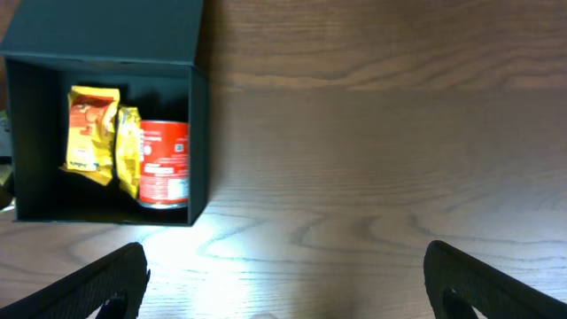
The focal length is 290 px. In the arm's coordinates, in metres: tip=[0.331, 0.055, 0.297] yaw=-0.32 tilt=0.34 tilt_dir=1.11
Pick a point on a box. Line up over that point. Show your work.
Box: at (107, 43)
Spot straight below the gripper: (271, 163)
Error right in the image ≈ -0.173 m
Error up in the image ≈ 0.135 m
Image right, in the arm's axes = (cos(yaw), sin(yaw)) = (cos(-0.32), sin(-0.32)) = (0.949, -0.315)
Image up, in the arm's axes = (-sin(yaw), cos(yaw)) = (0.315, 0.949)
Move = error right × image right + error up × image up = -0.173 × (0.949, -0.315) + 0.135 × (0.315, 0.949) = (-0.122, 0.183) m
Goal = tip + move = (0.331, 0.055) + (-0.122, 0.183) = (0.209, 0.238) m
Distance to move = √((-0.122)² + 0.183²) = 0.220 m
Lined up already (within 0.02 m)? 0.220 ≥ 0.02, so no
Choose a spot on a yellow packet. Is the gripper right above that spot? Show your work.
Yellow packet: at (128, 115)
Spot straight below the gripper: (271, 163)
Error right in the image ≈ -0.173 m
Error up in the image ≈ 0.063 m
Image right, in the arm's axes = (cos(yaw), sin(yaw)) = (cos(-0.32), sin(-0.32)) = (0.949, -0.315)
Image up, in the arm's axes = (-sin(yaw), cos(yaw)) = (0.315, 0.949)
Move = error right × image right + error up × image up = -0.173 × (0.949, -0.315) + 0.063 × (0.315, 0.949) = (-0.144, 0.114) m
Goal = tip + move = (0.331, 0.055) + (-0.144, 0.114) = (0.187, 0.169) m
Distance to move = √((-0.144)² + 0.114²) = 0.184 m
Lined up (within 0.02 m)? 0.184 ≥ 0.02, so no
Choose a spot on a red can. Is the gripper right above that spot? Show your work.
Red can: at (164, 151)
Spot straight below the gripper: (271, 163)
Error right in the image ≈ -0.124 m
Error up in the image ≈ 0.020 m
Image right, in the arm's axes = (cos(yaw), sin(yaw)) = (cos(-0.32), sin(-0.32)) = (0.949, -0.315)
Image up, in the arm's axes = (-sin(yaw), cos(yaw)) = (0.315, 0.949)
Move = error right × image right + error up × image up = -0.124 × (0.949, -0.315) + 0.020 × (0.315, 0.949) = (-0.111, 0.058) m
Goal = tip + move = (0.331, 0.055) + (-0.111, 0.058) = (0.220, 0.113) m
Distance to move = √((-0.111)² + 0.058²) = 0.125 m
Lined up (within 0.02 m)? 0.125 ≥ 0.02, so no
